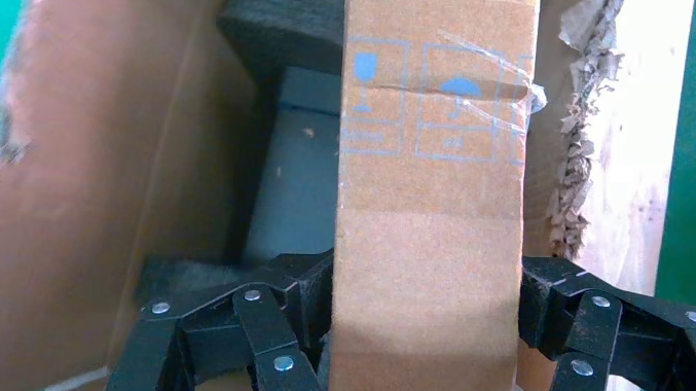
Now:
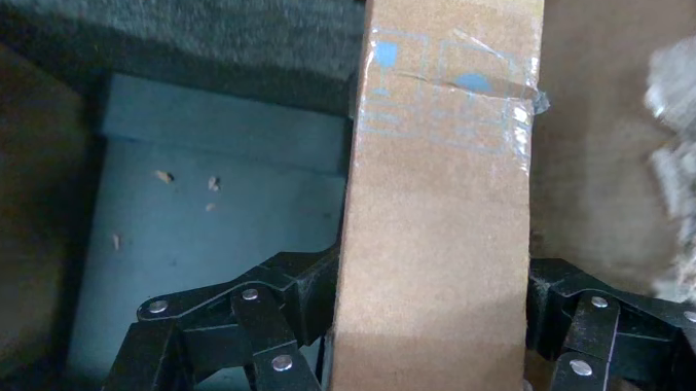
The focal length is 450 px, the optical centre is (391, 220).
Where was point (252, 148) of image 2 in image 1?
hidden
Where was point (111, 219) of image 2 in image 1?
[267, 154]
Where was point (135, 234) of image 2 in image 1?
[280, 164]
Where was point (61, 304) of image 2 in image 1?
[232, 204]
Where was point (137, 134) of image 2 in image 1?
[288, 99]
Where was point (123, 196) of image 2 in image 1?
[276, 139]
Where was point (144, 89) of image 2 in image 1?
[295, 70]
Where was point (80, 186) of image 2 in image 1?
[251, 130]
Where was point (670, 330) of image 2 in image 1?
on the gripper
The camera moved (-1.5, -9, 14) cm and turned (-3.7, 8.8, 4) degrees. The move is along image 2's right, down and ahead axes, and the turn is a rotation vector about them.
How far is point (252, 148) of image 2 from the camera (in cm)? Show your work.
Match in image 1: hidden, so can't triangulate
Depth ≈ 32.5 cm
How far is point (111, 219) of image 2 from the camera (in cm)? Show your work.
Match in image 1: (267, 154)
Lens distortion: small
With the camera's turn undone = (267, 154) rotated by (3.7, -8.8, -4) degrees = (181, 131)
Parallax in y = 131 − 219 = -88 px
Pixels from centre = 131 − 220 = -89 px
Depth = (focal length × move down − pixels from centre × move ahead) / parallax = (450 × (-9) − (-89) × 14) / (-88) = (-4050 − (-1246)) / (-88) = -2804 / (-88) = 31.9 cm
